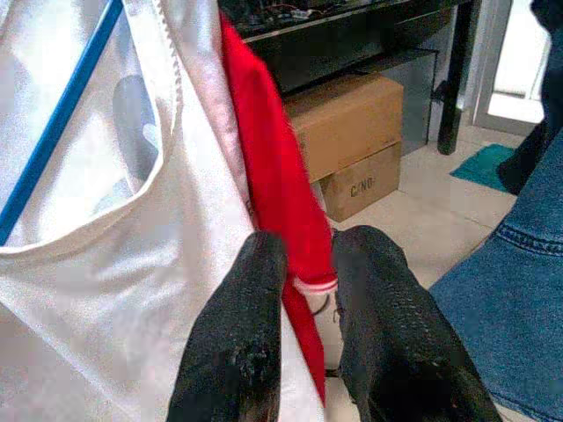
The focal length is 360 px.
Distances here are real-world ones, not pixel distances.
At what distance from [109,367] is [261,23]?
2.475 feet

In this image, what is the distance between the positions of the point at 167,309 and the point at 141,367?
0.05 meters

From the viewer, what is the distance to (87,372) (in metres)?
0.23

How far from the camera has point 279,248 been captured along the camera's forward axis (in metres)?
0.09

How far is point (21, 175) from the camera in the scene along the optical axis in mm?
191

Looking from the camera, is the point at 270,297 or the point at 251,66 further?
the point at 251,66

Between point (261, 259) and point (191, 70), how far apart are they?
0.18 metres

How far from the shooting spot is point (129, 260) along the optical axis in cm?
23.1

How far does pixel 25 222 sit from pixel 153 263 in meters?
0.08

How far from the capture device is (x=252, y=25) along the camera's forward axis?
78.2 centimetres

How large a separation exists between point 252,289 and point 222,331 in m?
0.01

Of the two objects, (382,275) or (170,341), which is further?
(170,341)

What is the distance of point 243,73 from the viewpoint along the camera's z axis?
23.4 centimetres

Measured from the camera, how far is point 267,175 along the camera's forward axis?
26.3cm

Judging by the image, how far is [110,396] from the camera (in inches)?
10.08

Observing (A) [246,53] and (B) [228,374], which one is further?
(A) [246,53]

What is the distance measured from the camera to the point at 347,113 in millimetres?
979

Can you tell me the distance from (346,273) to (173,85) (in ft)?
0.57

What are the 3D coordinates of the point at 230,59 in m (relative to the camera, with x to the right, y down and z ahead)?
(-0.033, -0.096, 0.234)

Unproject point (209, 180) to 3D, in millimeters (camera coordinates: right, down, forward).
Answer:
(-50, -17, 249)

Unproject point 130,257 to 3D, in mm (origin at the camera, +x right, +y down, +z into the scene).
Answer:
(-98, 34, 231)
